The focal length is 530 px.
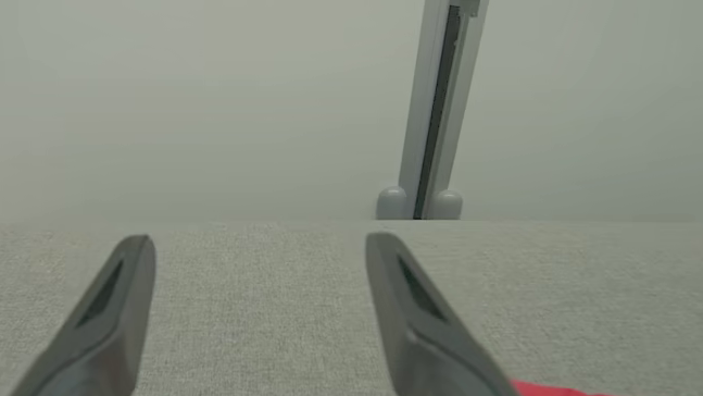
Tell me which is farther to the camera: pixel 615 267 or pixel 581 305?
pixel 615 267

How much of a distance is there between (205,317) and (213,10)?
0.441 m

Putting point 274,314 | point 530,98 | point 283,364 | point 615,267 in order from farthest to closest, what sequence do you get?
point 530,98, point 615,267, point 274,314, point 283,364

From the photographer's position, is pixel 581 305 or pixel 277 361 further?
pixel 581 305

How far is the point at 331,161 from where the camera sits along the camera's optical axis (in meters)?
0.734

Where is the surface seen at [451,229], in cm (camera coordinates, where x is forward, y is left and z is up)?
(43.1, -7.7, -2.4)

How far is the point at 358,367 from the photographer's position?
10.60 inches

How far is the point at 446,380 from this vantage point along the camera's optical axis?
76 mm

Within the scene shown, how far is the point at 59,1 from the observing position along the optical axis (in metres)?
0.583

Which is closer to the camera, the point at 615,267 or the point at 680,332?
the point at 680,332

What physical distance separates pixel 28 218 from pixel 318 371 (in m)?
0.625

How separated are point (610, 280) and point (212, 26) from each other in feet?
1.624

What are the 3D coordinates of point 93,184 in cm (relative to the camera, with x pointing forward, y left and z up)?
(69.4, 35.4, 1.9)

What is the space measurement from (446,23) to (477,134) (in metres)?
0.152

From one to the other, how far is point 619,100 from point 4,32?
77.3 centimetres

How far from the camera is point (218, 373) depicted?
0.255 metres

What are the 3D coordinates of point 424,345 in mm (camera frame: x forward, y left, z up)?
(81, -11, -22)

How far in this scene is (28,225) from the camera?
392 millimetres

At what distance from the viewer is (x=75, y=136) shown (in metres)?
0.659

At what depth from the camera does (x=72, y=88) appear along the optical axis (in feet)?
2.069

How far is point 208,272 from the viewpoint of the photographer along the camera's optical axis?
33.9 centimetres

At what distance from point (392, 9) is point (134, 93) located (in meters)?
0.334

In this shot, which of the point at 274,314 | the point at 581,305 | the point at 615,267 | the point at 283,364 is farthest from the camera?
the point at 615,267
